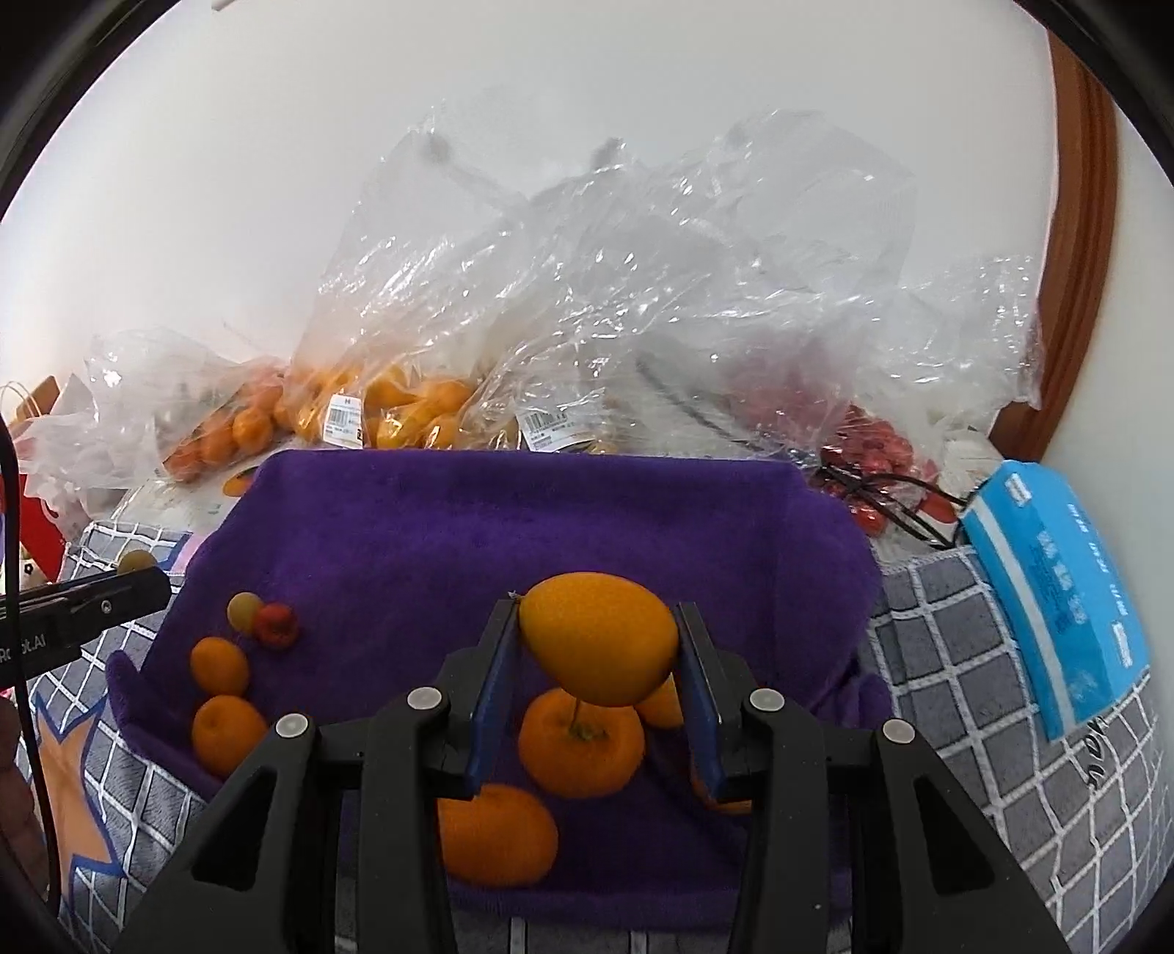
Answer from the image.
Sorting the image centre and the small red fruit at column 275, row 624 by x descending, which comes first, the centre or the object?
the centre
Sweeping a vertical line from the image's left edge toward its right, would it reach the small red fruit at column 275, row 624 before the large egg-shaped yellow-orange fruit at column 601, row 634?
yes
